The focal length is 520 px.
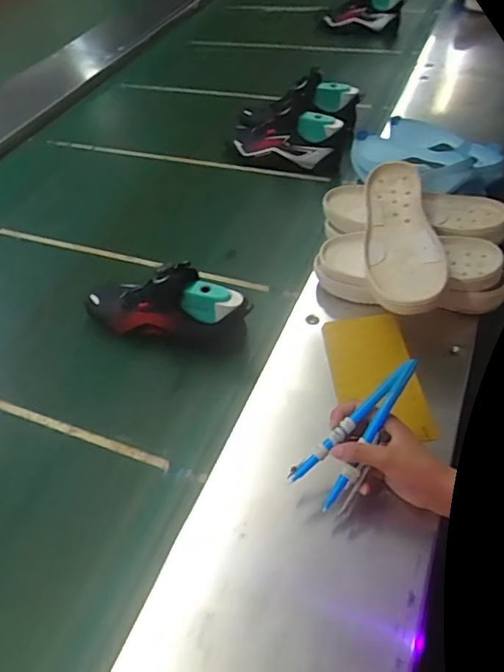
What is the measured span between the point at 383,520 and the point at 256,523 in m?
0.128

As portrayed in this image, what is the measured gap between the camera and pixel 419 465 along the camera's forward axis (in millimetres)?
480

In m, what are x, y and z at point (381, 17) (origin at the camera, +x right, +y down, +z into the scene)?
(0.351, -0.862, 1.403)

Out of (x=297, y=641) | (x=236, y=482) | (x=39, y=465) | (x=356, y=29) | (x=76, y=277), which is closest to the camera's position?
(x=297, y=641)

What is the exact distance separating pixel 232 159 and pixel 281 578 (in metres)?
0.788

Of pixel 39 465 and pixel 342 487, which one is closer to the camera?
pixel 342 487

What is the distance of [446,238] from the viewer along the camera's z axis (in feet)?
2.204

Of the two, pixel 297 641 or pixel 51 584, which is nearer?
pixel 297 641

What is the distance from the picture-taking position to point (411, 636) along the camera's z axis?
43.9 centimetres

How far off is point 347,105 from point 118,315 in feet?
2.108

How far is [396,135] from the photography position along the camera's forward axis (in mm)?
912

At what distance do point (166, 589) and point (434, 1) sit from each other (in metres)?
1.756

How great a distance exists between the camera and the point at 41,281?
0.837 m

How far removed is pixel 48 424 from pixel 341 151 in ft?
2.254

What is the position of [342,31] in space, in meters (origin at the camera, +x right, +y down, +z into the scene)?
(0.233, -0.781, 1.330)

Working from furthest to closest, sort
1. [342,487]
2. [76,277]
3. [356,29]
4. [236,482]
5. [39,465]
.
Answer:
[356,29]
[76,277]
[39,465]
[236,482]
[342,487]

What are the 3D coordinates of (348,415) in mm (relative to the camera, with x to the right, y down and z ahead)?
(97, 80, 523)

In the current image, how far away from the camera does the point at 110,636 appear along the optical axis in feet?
1.661

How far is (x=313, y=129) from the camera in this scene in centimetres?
93.3

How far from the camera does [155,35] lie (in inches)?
58.61

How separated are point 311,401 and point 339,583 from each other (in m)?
0.210

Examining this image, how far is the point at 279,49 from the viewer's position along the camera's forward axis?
4.671 feet

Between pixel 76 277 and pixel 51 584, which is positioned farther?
pixel 76 277
